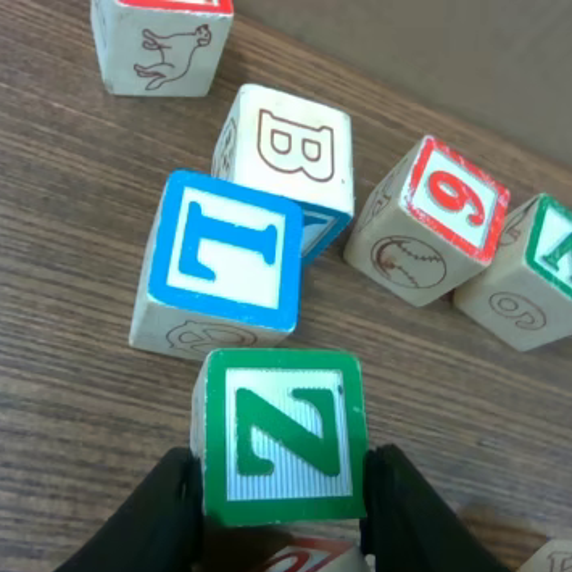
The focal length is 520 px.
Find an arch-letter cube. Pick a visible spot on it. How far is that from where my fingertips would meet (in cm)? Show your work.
Where the fingertips would meet: at (283, 476), depth ≈ 9.5 cm
Arch-letter cube: at (218, 282), depth ≈ 10.1 cm
Forward = object depth - fingertip depth = 10.1 - 9.5 = 0.6 cm
Right of the fingertips ≈ -1.3 cm
Down from the fingertips ≈ -3.5 cm
Total distance = √(forward² + right² + down²) = √(0.6² + (-1.3)² + (-3.5)²) = 3.8 cm
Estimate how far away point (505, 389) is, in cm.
16.2
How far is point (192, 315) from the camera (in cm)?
9.9
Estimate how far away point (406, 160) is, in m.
0.14
